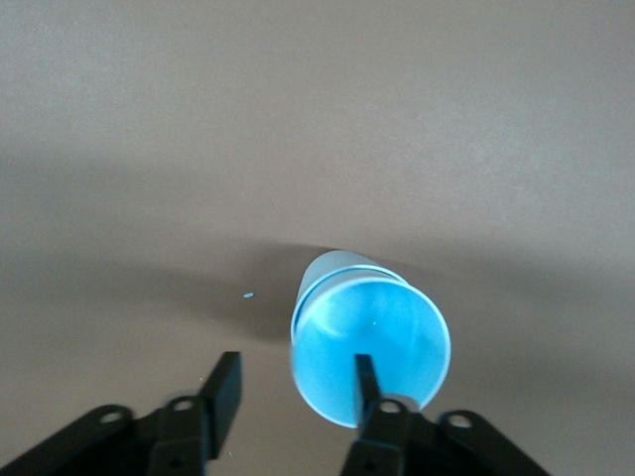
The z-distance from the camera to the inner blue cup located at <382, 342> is 0.268 meters.
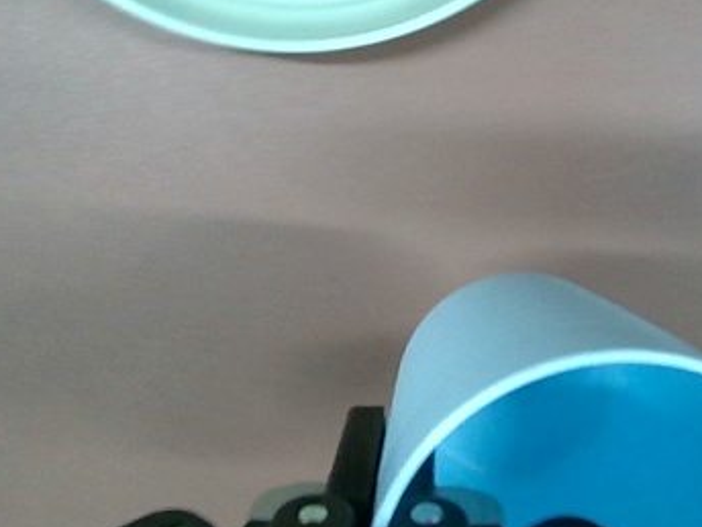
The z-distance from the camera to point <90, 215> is 0.264 meters.
